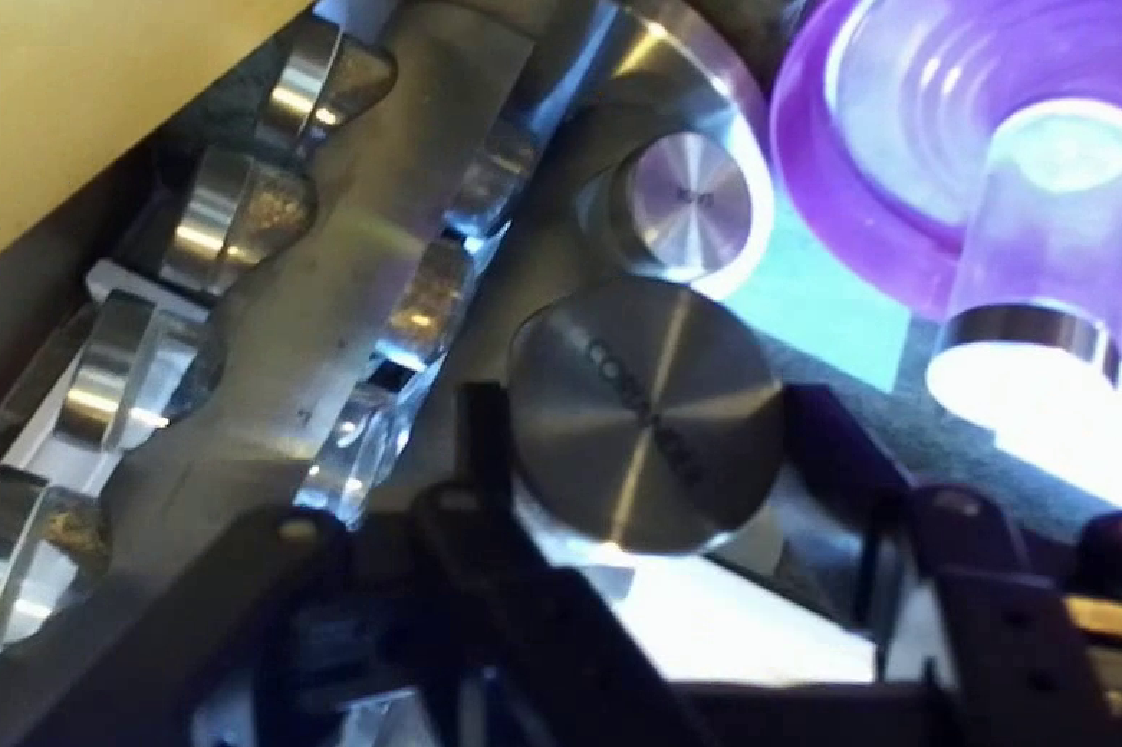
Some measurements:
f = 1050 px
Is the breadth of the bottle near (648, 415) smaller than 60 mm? Yes.
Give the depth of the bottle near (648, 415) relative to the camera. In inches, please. Looks like 6.0 in.
